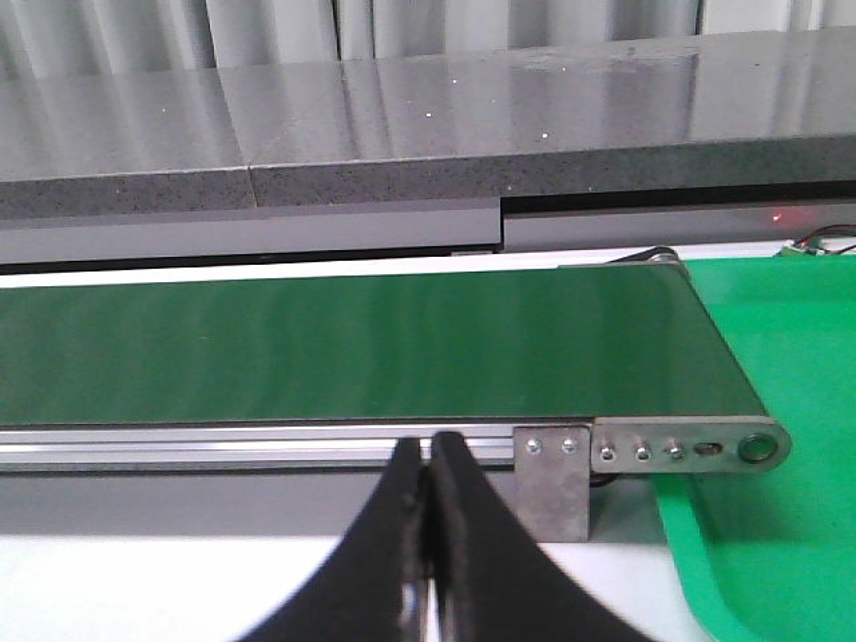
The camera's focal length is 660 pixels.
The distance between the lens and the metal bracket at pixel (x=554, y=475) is 298 millimetres.
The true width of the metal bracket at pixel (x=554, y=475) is 33 millimetres.
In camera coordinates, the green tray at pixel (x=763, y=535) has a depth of 307 millimetres.
